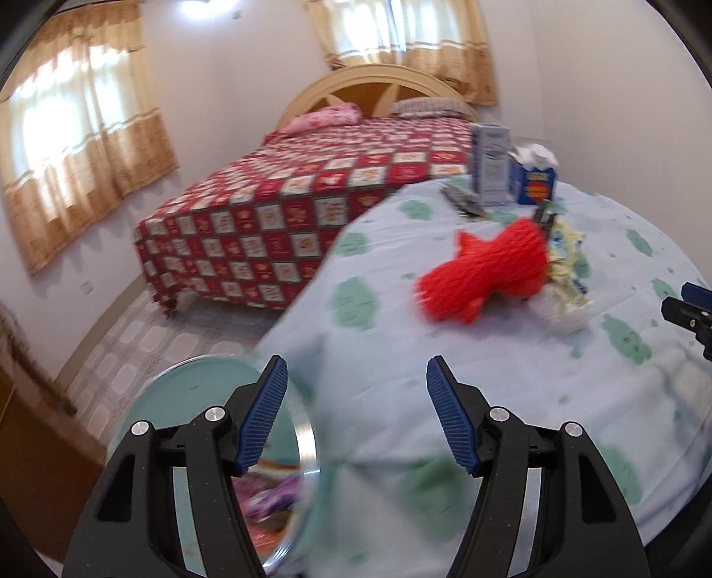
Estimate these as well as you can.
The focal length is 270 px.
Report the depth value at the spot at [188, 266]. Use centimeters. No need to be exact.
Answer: Roughly 101 centimetres
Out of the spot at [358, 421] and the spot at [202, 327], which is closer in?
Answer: The spot at [358, 421]
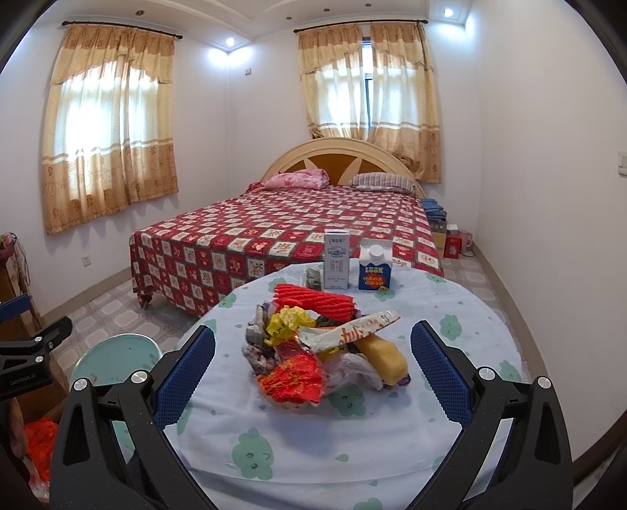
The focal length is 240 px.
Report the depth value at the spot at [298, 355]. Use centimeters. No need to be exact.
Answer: Roughly 24 centimetres
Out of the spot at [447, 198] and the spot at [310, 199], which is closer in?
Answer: The spot at [310, 199]
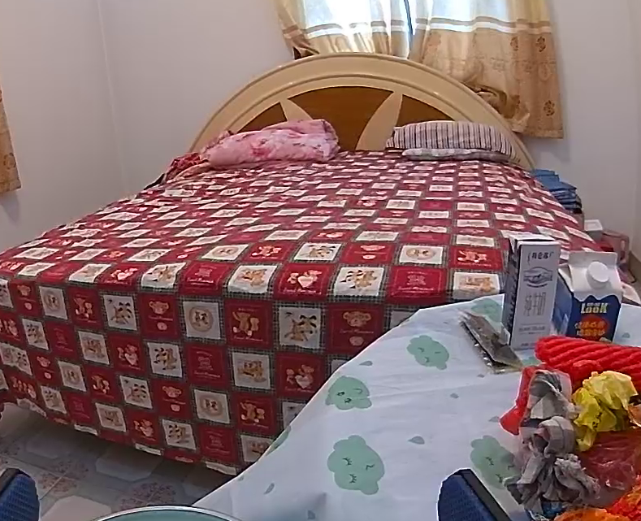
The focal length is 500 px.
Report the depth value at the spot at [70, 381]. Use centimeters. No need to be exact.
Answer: Roughly 110 centimetres
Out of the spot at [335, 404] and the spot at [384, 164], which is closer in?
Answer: The spot at [335, 404]
